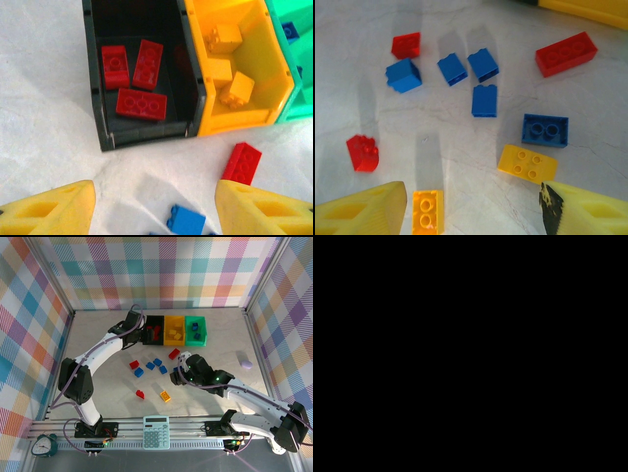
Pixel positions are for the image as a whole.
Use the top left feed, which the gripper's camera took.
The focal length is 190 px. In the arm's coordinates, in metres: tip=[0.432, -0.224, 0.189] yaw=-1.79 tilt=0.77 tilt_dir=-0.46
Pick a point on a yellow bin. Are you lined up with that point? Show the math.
Yellow bin: at (235, 118)
Going straight down, the gripper lands at: (126, 181)
Offset right in the image: about 0.134 m
Offset up in the image: about 0.078 m
Image right, in the arm's axes = (cos(yaw), sin(yaw)) = (cos(-1.79), sin(-1.79)) = (-0.217, -0.976)
Image up, in the arm's axes = (-sin(yaw), cos(yaw)) = (0.976, -0.217)
Move = offset right * image right + offset up * image up = 0.134 * (-0.217, -0.976) + 0.078 * (0.976, -0.217) = (0.047, -0.148) m
New position = tip + move = (0.432, -0.224) + (0.047, -0.148) = (0.479, -0.372) m
Distance to move = sqrt(0.047^2 + (-0.148)^2) = 0.155 m
Lined up (within 0.02 m)? 0.155 >= 0.02, so no
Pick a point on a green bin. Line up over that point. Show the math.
Green bin: at (298, 109)
Going straight down, the gripper lands at: (126, 181)
Offset right in the image: about 0.238 m
Offset up in the image: about 0.095 m
Image right, in the arm's axes = (cos(yaw), sin(yaw)) = (cos(-1.79), sin(-1.79)) = (-0.217, -0.976)
Image up, in the arm's axes = (-sin(yaw), cos(yaw)) = (0.976, -0.217)
Move = offset right * image right + offset up * image up = 0.238 * (-0.217, -0.976) + 0.095 * (0.976, -0.217) = (0.041, -0.253) m
New position = tip + move = (0.432, -0.224) + (0.041, -0.253) = (0.473, -0.477) m
Distance to move = sqrt(0.041^2 + (-0.253)^2) = 0.256 m
Already lined up (within 0.02 m)? 0.256 >= 0.02, so no
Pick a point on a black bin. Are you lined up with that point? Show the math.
Black bin: at (97, 112)
Going straight down, the gripper lands at: (126, 181)
Offset right in the image: about -0.036 m
Offset up in the image: about 0.066 m
Image right, in the arm's axes = (cos(yaw), sin(yaw)) = (cos(-1.79), sin(-1.79)) = (-0.217, -0.976)
Image up, in the arm's axes = (-sin(yaw), cos(yaw)) = (0.976, -0.217)
Move = offset right * image right + offset up * image up = -0.036 * (-0.217, -0.976) + 0.066 * (0.976, -0.217) = (0.072, 0.021) m
New position = tip + move = (0.432, -0.224) + (0.072, 0.021) = (0.504, -0.203) m
Distance to move = sqrt(0.072^2 + 0.021^2) = 0.075 m
Lined up (within 0.02 m)? 0.075 >= 0.02, so no
